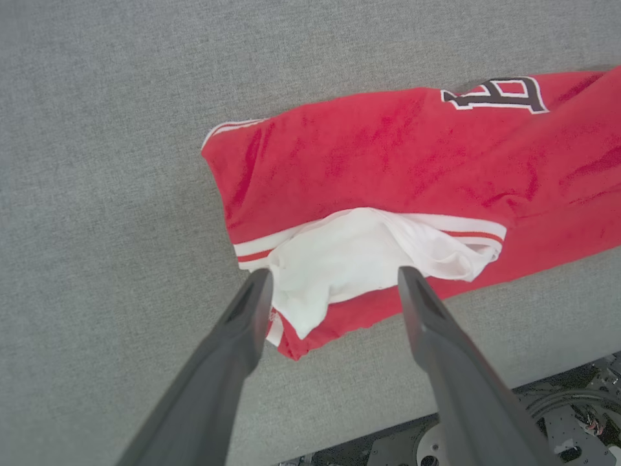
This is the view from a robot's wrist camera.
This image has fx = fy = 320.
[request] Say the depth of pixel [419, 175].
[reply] 17.9 cm.
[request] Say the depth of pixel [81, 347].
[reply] 21.0 cm.
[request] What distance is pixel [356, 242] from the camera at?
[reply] 16.6 cm.
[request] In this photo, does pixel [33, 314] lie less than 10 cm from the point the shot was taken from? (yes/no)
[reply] No.
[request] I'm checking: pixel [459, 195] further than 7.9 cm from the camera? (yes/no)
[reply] Yes.
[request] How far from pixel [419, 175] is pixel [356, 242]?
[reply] 5.6 cm.
